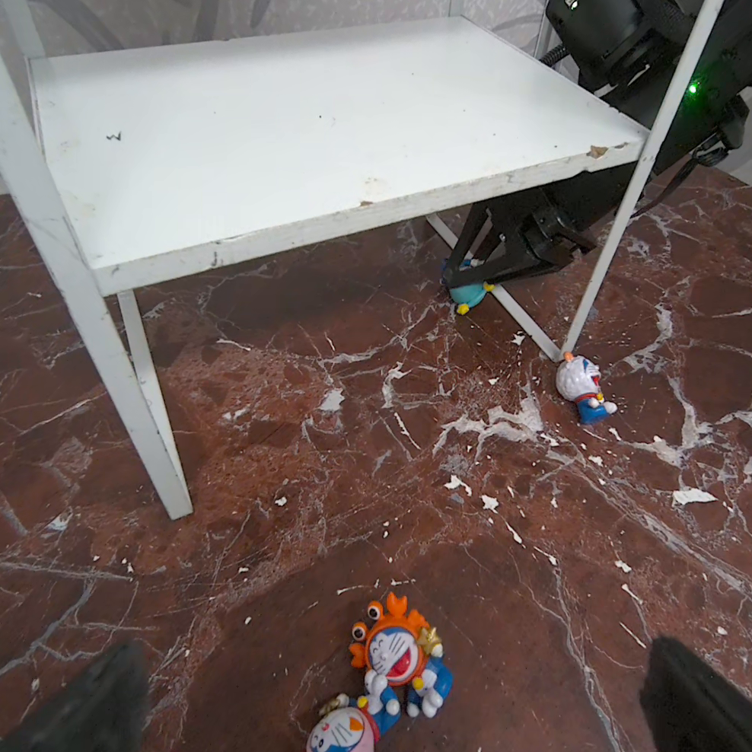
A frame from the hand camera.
If this photo were rotated a quarter turn clockwise, would the orange figurine seen at 398,651 end up above or below the white-blue figurine seen at 581,387? Above
Would cropping away the left half of the photo leave the white-blue figurine seen at 581,387 in it? Yes
